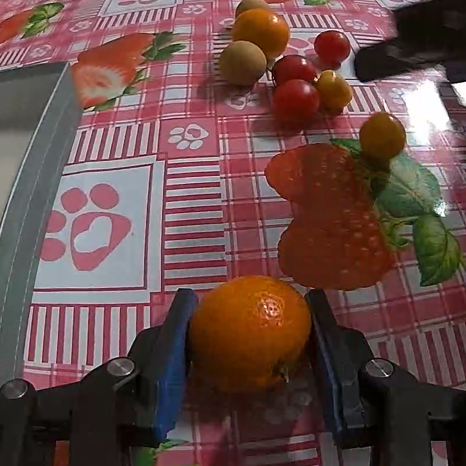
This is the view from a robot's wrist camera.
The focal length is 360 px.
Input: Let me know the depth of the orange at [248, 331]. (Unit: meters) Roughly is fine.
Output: 0.09 m.
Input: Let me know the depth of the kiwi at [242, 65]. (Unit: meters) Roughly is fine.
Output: 0.19 m.
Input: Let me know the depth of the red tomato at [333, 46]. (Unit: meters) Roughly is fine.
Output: 0.21 m.
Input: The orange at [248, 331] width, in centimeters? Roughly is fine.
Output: 4 cm.
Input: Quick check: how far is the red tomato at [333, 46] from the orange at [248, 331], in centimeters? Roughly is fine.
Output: 18 cm.
